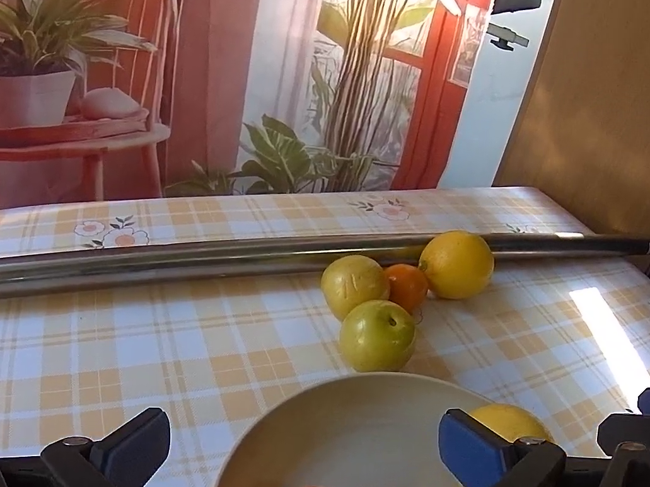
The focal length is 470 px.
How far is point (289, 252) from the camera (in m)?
0.348
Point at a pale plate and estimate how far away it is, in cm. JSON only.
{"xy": [361, 435], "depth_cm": 24.9}
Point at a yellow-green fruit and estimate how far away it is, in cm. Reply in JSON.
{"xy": [354, 279], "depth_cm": 30.5}
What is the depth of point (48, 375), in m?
0.249
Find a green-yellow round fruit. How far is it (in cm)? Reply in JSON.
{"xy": [379, 330], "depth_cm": 27.4}
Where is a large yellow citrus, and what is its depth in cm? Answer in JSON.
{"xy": [456, 262], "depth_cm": 34.4}
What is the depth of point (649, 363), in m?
0.354
